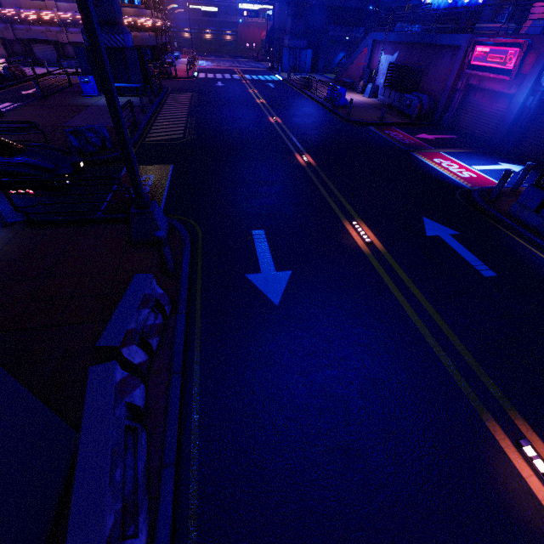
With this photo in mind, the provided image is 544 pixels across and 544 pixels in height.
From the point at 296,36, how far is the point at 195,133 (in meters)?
33.3

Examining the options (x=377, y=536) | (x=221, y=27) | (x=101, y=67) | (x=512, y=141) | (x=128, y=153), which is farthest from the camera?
(x=221, y=27)

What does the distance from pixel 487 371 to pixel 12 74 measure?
36976 millimetres

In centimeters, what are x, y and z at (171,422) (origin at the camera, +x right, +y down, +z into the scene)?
(-141, 211, 380)

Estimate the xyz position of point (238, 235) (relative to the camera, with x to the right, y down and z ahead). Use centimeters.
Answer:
(-95, -102, 768)

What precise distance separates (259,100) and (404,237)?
20562mm

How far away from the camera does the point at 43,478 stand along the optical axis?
2.88 meters

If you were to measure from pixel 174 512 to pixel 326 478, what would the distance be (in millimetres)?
1909

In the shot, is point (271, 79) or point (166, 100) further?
point (271, 79)

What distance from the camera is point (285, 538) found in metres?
3.13

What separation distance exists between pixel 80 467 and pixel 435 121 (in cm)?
2441

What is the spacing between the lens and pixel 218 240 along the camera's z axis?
293 inches

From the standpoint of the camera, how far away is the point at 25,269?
597cm

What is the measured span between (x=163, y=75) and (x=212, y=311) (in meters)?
34.7

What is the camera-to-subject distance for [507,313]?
5.96m

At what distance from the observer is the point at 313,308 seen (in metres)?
5.77

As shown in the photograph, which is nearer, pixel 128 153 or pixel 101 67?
pixel 101 67

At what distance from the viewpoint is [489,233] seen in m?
8.47

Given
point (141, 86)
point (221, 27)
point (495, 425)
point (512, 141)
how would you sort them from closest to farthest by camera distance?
point (495, 425) → point (512, 141) → point (141, 86) → point (221, 27)

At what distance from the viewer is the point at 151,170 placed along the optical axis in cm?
1083

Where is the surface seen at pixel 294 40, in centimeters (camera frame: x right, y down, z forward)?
(304, -3127, 3672)

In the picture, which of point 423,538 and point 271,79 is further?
point 271,79

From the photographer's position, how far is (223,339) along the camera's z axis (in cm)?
509
